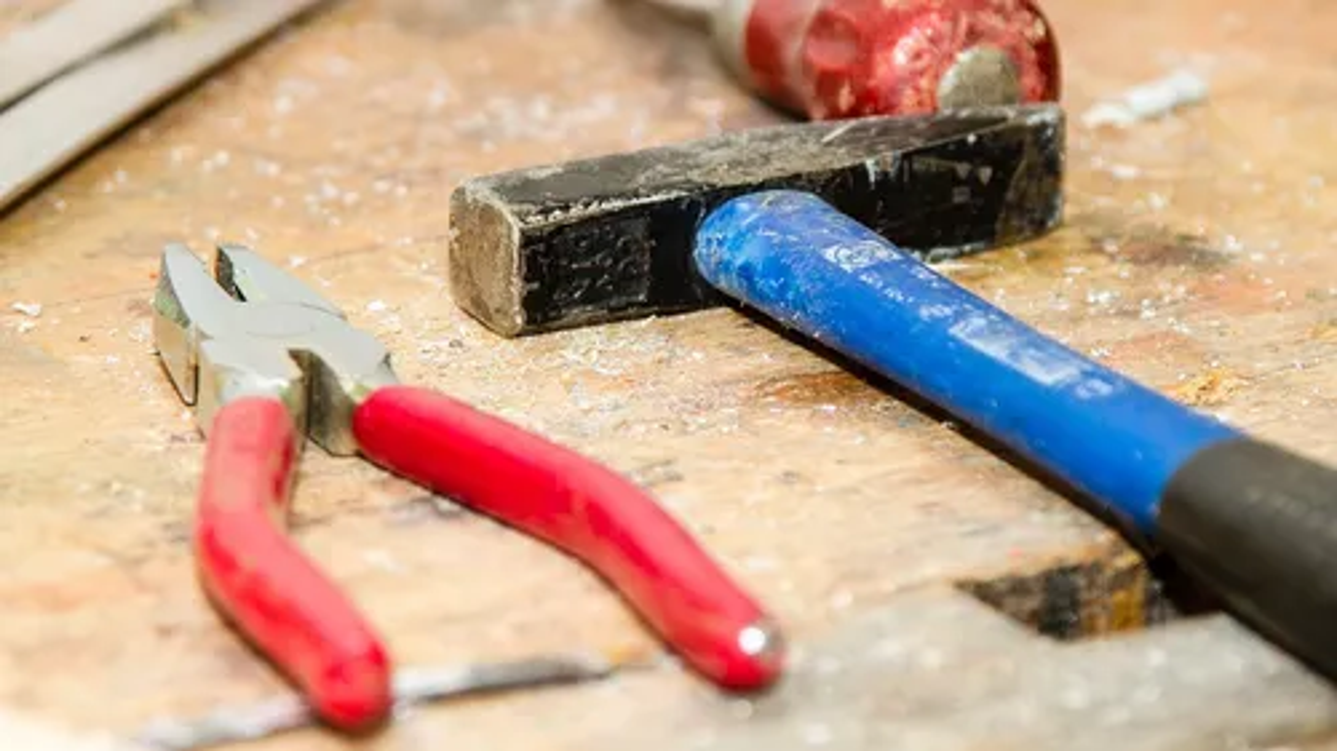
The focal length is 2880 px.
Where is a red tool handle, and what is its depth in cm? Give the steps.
Location: (578, 525)
Edges: (375, 396), (782, 658)
Apparent span = √((782 − 375)² + (658 − 396)²) = 484 px
Physical span ≈ 9.1 cm
Distance = focal length × physical span / apparent span = 2880 × 9.1 / 484 = 54.1 cm
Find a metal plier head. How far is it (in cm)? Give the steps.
Location: (263, 343)
Edges: (159, 287), (365, 396)
Apparent span = √((365 − 159)² + (396 − 287)²) = 233 px
Physical span ≈ 4.8 cm
Distance = focal length × physical span / apparent span = 2880 × 4.8 / 233 = 59.3 cm
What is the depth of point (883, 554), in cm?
56.0
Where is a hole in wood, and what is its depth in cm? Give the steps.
Location: (1095, 594)
Edges: (961, 589), (1209, 597)
Apparent span = √((1209 − 961)² + (597 − 589)²) = 248 px
Physical span ≈ 4.9 cm
Distance = focal length × physical span / apparent span = 2880 × 4.9 / 248 = 56.9 cm
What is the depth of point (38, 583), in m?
0.549
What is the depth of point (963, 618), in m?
0.538
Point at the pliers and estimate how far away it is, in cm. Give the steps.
Location: (415, 436)
Edges: (164, 367), (779, 672)
Apparent span = √((779 − 164)² + (672 − 367)²) = 686 px
Physical span ≈ 13.1 cm
Distance = focal length × physical span / apparent span = 2880 × 13.1 / 686 = 55.0 cm
